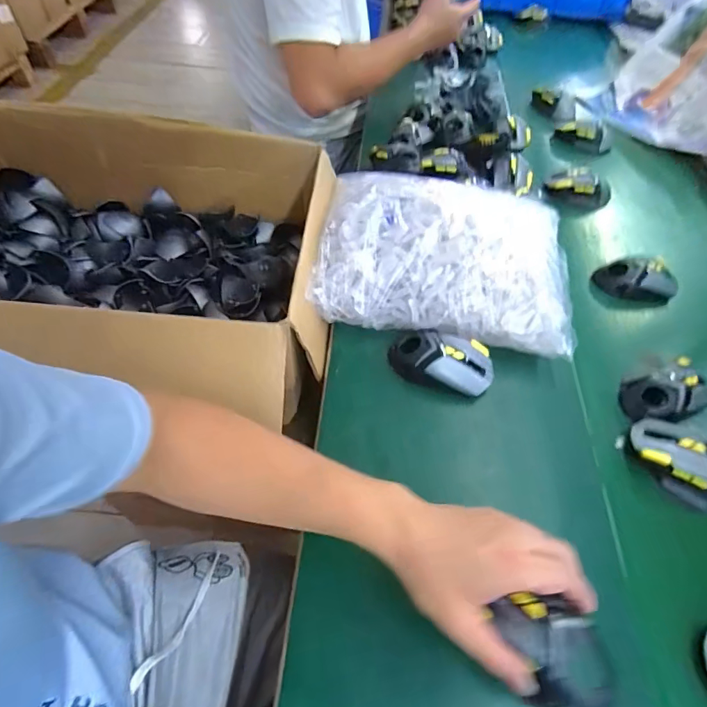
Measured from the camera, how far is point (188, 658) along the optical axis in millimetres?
413

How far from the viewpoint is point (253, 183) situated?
27.55 inches

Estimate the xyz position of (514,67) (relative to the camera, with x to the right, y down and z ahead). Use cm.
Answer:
(42.6, -74.3, 116.6)

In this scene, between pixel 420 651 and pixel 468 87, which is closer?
pixel 420 651

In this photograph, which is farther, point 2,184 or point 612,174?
point 612,174

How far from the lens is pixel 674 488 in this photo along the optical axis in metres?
0.43

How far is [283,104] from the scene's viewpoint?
98.7cm

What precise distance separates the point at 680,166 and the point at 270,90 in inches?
34.22

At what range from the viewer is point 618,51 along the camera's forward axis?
1.30 metres

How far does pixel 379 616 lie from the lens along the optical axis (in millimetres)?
342

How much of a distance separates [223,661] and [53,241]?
2.175ft

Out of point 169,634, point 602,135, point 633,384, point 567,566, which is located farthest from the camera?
point 602,135

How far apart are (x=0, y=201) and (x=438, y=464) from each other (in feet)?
2.43

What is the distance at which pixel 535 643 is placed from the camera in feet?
0.91

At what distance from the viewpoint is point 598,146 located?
0.87 meters

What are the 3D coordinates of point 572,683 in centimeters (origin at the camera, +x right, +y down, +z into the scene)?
(14.7, 22.1, 26.4)

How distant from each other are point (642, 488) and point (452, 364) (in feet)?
0.83

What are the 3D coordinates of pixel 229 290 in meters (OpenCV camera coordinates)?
(-0.177, -0.087, 0.638)

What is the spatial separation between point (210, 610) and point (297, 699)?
183mm

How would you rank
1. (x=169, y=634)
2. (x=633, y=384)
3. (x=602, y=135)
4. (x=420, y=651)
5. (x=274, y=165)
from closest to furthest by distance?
(x=420, y=651), (x=169, y=634), (x=633, y=384), (x=274, y=165), (x=602, y=135)

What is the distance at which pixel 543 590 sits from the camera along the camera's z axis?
11.16 inches

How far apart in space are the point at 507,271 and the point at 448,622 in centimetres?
37.6

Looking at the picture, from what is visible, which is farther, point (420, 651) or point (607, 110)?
point (607, 110)
